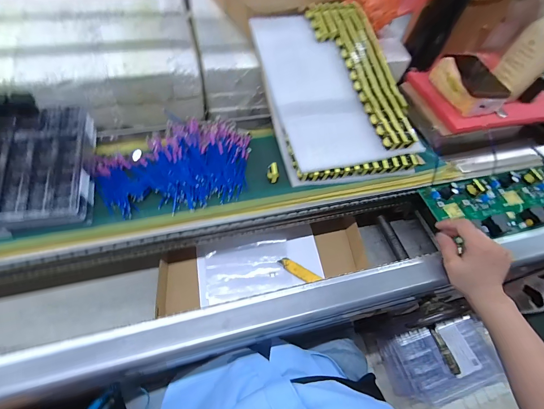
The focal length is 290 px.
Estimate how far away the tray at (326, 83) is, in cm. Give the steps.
Edge pixels: (316, 4), (358, 179)
Actual size ≈ 32.5 cm
Apparent size = √((358 - 316)² + (179 - 4)²) = 180 px
Depth = focal length × actual size / apparent size = 290 × 32.5 / 180 = 52.4 cm
